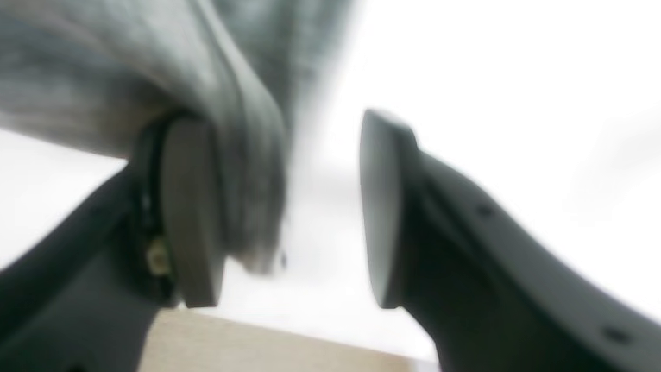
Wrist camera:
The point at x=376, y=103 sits 14.2 centimetres from the camera.
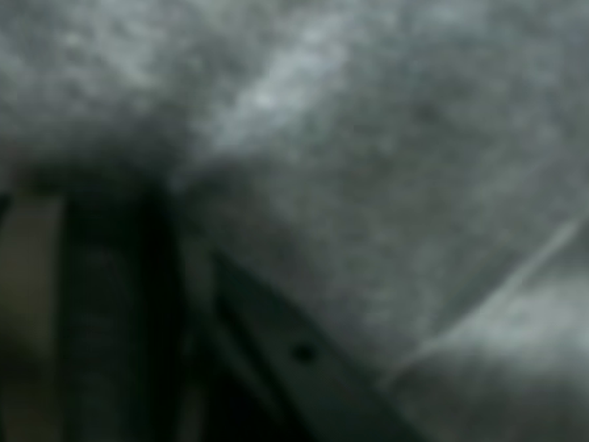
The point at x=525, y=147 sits 11.1 centimetres from the camera.
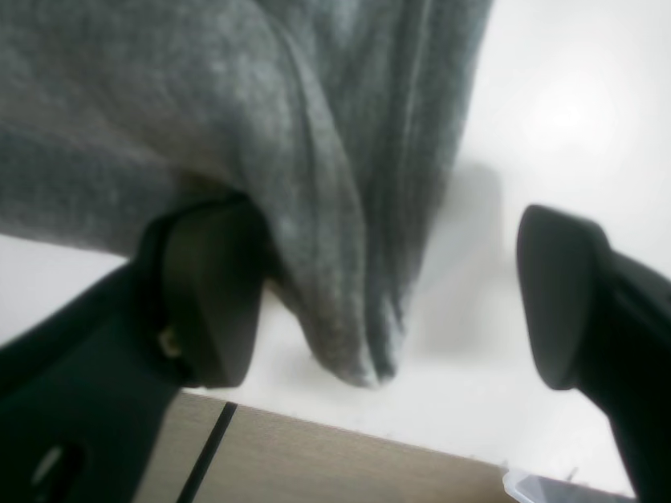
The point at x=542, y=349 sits 8.9 centimetres from the camera.
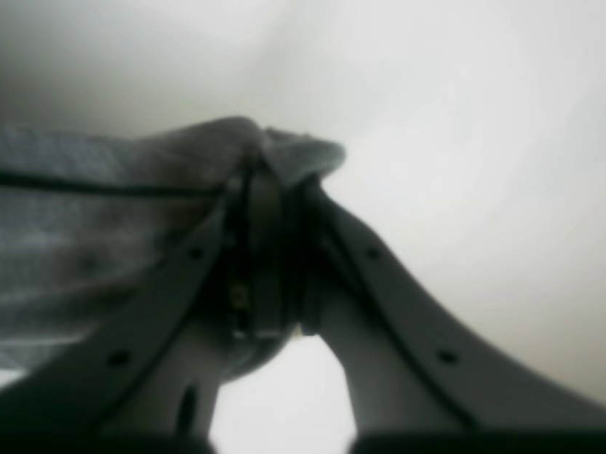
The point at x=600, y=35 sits 26.5 centimetres from the camera.
